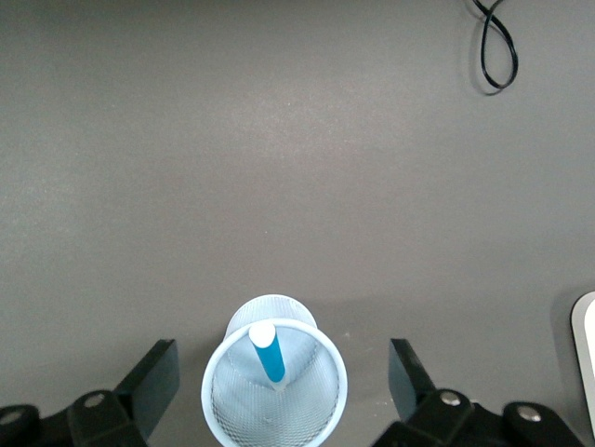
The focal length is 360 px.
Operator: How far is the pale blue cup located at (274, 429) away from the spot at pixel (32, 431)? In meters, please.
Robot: 0.183 m
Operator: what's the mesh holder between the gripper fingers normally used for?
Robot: It's normally used to hold pens, pencils and similar stationery.
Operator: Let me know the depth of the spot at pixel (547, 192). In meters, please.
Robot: 0.353 m
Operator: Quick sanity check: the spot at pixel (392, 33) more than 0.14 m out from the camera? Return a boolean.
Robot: true
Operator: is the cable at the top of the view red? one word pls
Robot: Black
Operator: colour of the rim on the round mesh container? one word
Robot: White
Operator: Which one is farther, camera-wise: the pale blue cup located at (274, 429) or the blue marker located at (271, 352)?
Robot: the pale blue cup
